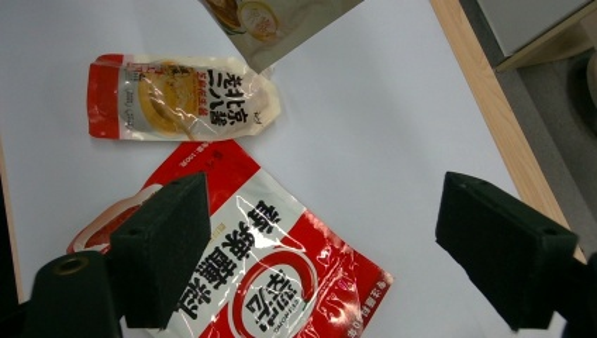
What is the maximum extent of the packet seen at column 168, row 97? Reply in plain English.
I'd say 16.0 centimetres.
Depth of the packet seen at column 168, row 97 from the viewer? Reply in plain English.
Approximately 26.2 centimetres.
